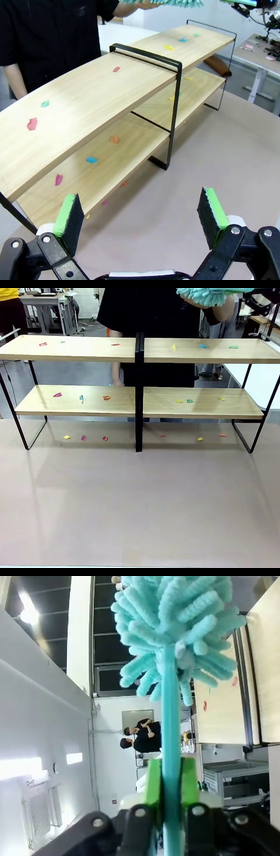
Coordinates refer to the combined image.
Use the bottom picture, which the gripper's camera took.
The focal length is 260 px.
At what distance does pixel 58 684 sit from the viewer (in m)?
3.70

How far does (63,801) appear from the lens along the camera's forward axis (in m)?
3.53

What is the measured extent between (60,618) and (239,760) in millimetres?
4256

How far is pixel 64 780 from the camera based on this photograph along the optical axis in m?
3.71

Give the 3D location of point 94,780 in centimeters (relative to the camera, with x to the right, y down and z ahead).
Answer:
(-97.3, 135.2, 535.2)

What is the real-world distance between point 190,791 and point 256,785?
2.62 metres

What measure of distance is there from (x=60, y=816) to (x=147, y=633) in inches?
145.19

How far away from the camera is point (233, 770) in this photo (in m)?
2.19

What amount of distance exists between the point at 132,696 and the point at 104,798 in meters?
2.28

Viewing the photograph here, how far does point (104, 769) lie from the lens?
5516mm

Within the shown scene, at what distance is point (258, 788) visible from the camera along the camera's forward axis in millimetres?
2301

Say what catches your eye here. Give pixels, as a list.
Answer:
- duster (174, 605)

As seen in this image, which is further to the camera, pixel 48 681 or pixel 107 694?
pixel 107 694

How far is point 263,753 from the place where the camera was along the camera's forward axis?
2683mm

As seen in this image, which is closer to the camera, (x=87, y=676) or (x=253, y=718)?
(x=253, y=718)

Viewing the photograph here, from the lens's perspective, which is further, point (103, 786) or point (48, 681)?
point (103, 786)

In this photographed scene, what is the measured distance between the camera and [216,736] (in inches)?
22.85

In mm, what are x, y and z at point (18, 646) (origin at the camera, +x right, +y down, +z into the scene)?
(-1285, -712, 2496)
